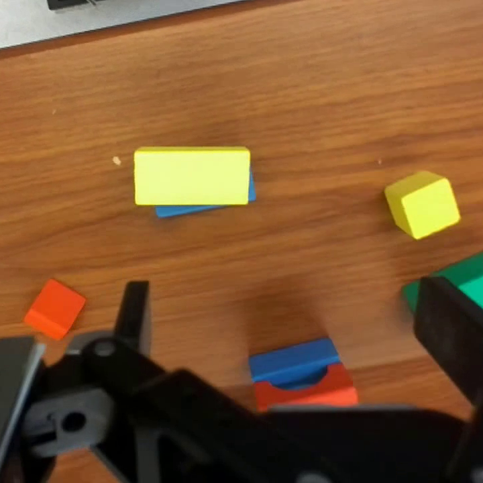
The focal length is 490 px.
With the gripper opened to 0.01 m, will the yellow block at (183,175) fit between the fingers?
No.
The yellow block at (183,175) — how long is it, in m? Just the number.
0.06
